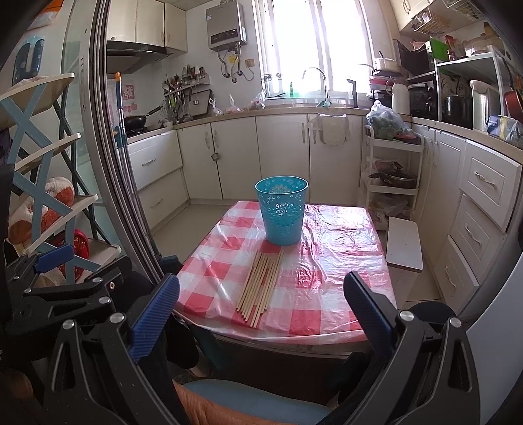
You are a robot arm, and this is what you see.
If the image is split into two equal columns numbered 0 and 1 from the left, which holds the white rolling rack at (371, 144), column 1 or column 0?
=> Column 1.
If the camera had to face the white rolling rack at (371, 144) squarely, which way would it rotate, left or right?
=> Right.
